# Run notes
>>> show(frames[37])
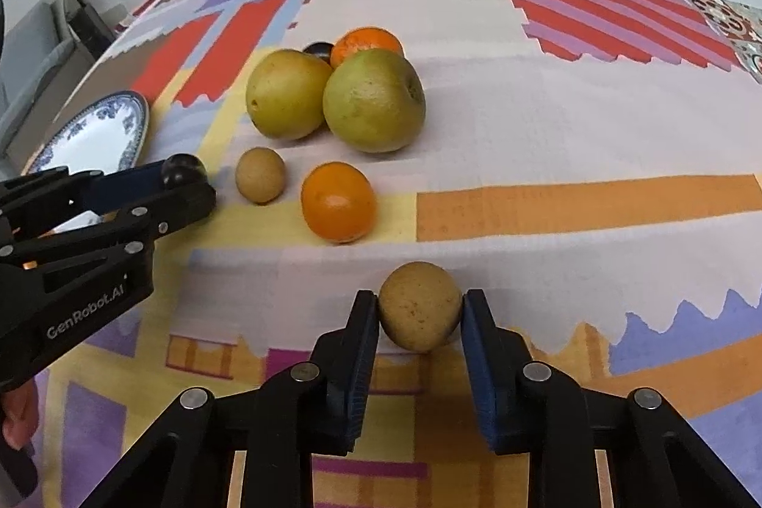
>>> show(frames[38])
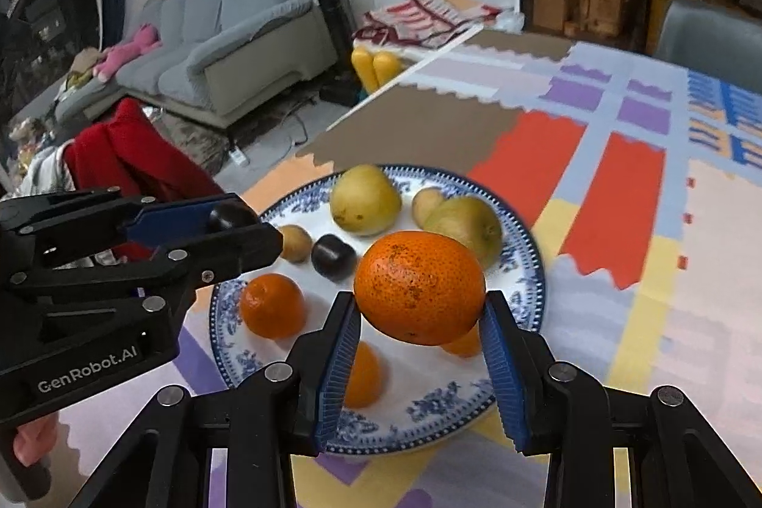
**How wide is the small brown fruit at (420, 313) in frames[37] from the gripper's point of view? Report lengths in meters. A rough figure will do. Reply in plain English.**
Around 0.03 metres across.

